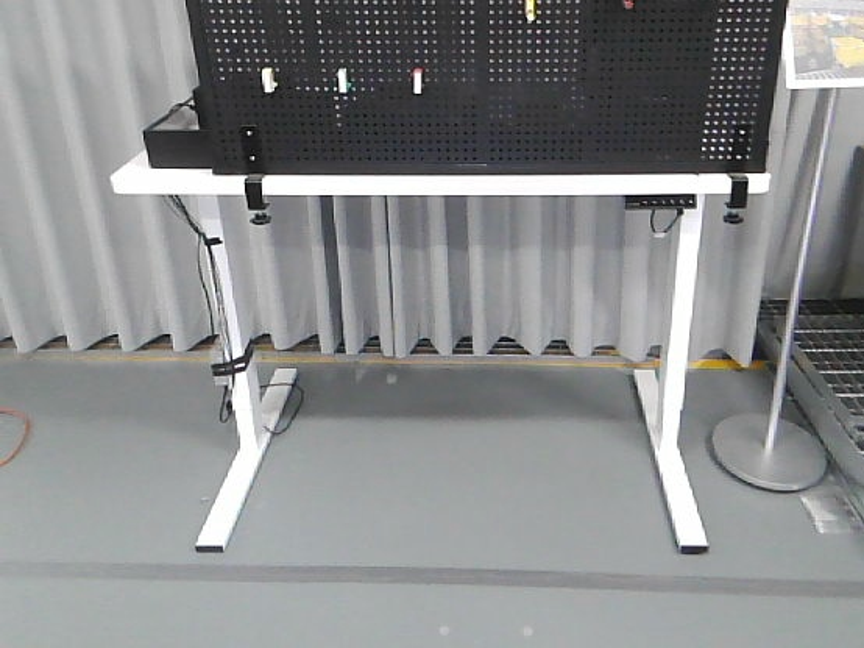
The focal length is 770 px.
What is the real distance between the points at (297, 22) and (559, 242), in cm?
115.4
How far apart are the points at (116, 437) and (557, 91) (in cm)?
155.9
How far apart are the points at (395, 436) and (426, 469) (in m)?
0.152
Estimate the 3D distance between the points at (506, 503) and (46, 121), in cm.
161.2
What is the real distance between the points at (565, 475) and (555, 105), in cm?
96.8
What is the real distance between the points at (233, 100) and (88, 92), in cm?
97.7
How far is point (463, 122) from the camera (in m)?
1.358
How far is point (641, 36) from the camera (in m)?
1.294
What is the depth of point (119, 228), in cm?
227.3
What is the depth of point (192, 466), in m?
1.941
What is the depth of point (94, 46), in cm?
207.5
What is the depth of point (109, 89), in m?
2.140
